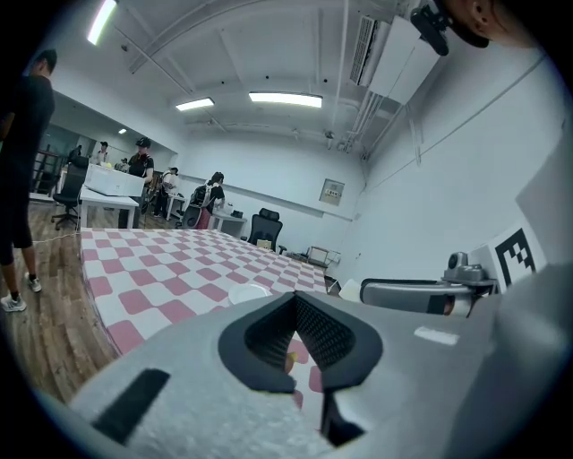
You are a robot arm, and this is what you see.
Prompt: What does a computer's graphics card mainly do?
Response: A graphics card mainly renders the images and video that are shown on the screen.

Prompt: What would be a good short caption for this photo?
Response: Gripper view over a checkered table

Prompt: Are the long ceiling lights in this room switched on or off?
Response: The ceiling lights are switched on.

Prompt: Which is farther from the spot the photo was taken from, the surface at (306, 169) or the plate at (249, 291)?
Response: The surface at (306, 169).

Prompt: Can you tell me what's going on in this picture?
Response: A wide-angle view from a gripper shows a table with a pink and white checkered cover in a bright white room, with several people standing around desks in the background.

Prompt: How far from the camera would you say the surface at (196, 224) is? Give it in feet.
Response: About 6.7 ft.

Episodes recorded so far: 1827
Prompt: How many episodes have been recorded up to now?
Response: So far, 1827 episodes have been recorded.

